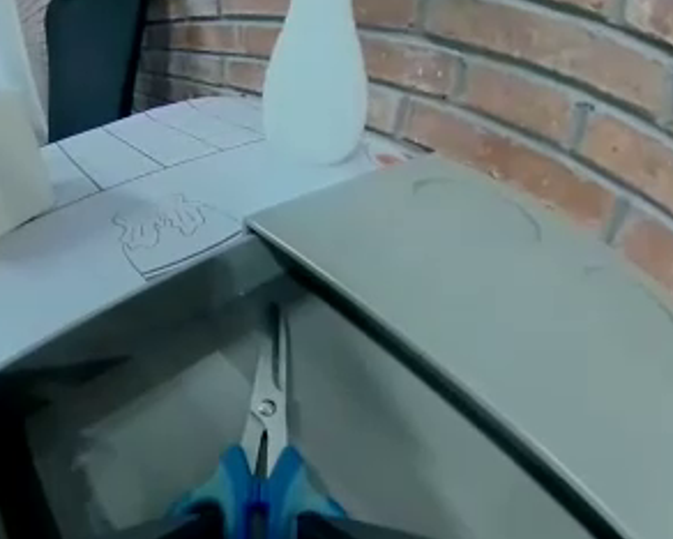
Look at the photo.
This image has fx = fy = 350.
I need to know if the point at (303, 116) is closer than 51 cm to the camera.
=> yes
Judging from the image, how far is the point at (125, 445) from the point at (227, 77)? Roughly is fine. Reply in plain English.
=> Roughly 62 cm.
What distance is there between the point at (70, 252) and the point at (303, 116)? Roughly is fine. Reply in plain English.
=> Estimated: 23 cm.
i need the depth for the point at (28, 307)
Roughly is fine. Reply in plain English.
=> Close to 16 cm.
